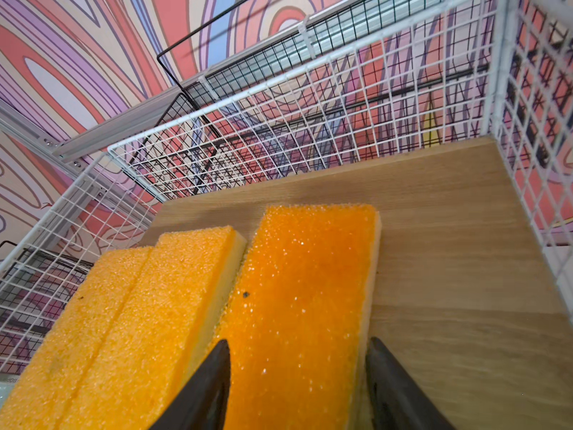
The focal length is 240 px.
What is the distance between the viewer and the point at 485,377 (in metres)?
0.082

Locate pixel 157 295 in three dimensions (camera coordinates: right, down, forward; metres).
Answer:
(-0.081, 0.047, 0.154)

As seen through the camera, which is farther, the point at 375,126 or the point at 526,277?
the point at 375,126

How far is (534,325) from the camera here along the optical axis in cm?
8.3

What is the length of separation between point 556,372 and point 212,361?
11.2cm

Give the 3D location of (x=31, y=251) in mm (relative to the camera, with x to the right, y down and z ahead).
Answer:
(-509, 69, 498)

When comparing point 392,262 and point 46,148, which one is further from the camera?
point 46,148

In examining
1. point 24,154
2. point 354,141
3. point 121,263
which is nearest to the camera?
point 354,141

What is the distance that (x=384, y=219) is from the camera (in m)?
0.134

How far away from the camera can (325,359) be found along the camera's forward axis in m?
0.087

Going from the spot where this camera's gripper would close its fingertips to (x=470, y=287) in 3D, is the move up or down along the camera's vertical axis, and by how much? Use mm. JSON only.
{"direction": "up", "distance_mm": 22}

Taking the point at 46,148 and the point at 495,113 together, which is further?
the point at 46,148

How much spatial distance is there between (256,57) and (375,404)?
32.6 centimetres

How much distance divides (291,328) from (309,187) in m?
0.104

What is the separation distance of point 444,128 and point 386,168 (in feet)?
0.125

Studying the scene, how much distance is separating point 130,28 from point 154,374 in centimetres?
42.4

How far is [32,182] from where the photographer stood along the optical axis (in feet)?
1.769

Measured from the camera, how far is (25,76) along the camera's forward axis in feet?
1.457

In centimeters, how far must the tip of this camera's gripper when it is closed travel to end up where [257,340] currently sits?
1.6

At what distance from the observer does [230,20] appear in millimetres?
314

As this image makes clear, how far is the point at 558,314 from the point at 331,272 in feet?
0.264

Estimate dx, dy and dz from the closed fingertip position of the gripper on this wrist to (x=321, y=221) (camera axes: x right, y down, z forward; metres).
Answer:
(0.016, -0.047, 0.029)

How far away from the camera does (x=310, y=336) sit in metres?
0.093

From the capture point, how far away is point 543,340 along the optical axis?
80mm

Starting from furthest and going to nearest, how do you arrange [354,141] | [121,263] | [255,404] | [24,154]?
1. [24,154]
2. [121,263]
3. [354,141]
4. [255,404]

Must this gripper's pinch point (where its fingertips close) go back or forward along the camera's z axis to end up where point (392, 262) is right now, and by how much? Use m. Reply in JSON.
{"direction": "forward", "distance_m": 0.024}

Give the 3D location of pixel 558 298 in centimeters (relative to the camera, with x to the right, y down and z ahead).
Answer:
(9.9, 2.8, 8.4)
